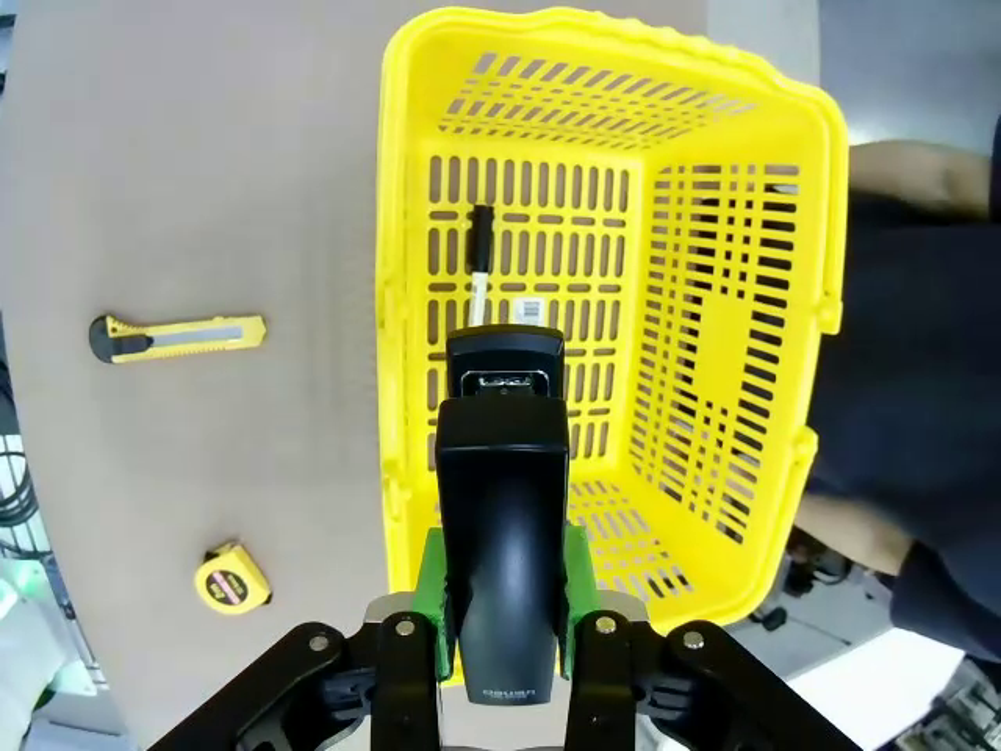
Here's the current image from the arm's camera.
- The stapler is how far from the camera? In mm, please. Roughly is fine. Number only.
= 111
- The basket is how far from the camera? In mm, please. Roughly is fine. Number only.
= 236
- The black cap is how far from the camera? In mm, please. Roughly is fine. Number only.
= 407
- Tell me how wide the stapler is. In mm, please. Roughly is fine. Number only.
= 25
